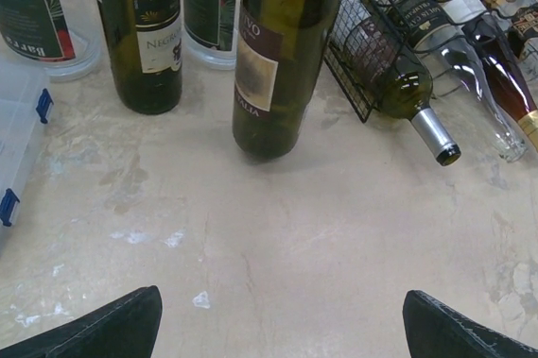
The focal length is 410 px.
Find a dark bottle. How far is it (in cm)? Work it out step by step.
Pixel: (392, 75)
Edges: (376, 100), (420, 61)
Size in pixels = √((420 - 376)² + (100 - 61)²) = 59 px
Actual size ≈ 7.1 cm
Distance = focal length × actual size / size in pixels = 410 × 7.1 / 59 = 49.3 cm
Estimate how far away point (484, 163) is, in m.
0.563
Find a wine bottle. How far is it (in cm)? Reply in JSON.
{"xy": [139, 21], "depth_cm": 36.0}
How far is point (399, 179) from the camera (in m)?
0.515
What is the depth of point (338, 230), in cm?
46.1
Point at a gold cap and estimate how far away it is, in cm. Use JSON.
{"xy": [534, 127], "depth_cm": 55.7}
